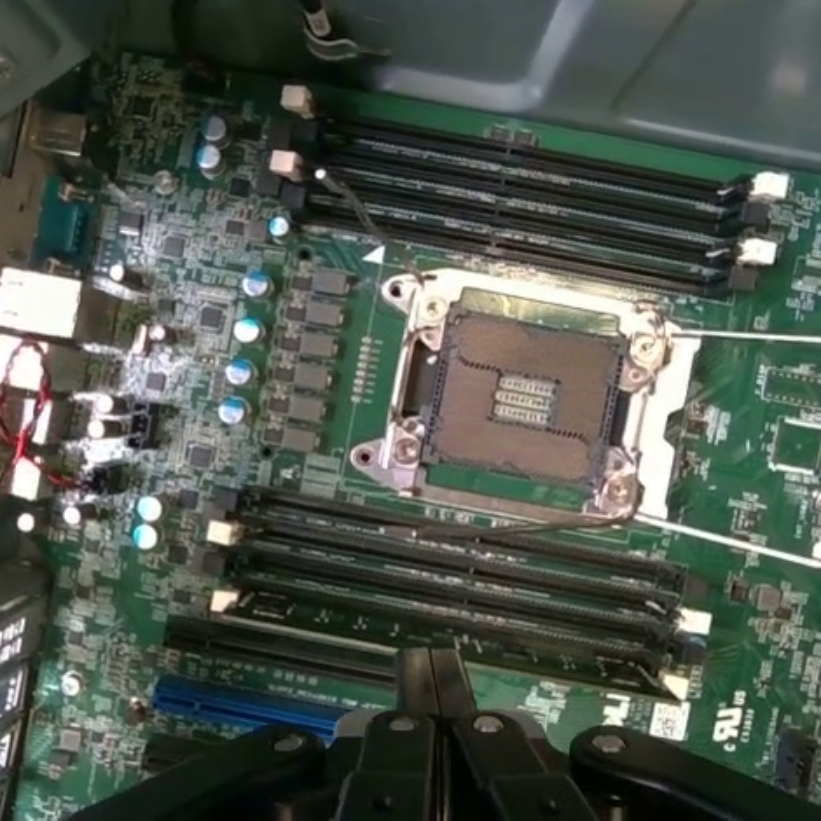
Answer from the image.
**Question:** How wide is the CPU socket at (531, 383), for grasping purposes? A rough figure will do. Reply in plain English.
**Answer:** 87 mm

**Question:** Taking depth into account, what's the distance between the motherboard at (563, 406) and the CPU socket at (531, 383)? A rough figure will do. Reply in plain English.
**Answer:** Best guess: 13 mm.

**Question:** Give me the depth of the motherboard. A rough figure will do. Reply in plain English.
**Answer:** Close to 226 mm.

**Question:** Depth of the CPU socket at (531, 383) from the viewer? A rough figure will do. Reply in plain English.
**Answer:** 227 mm.

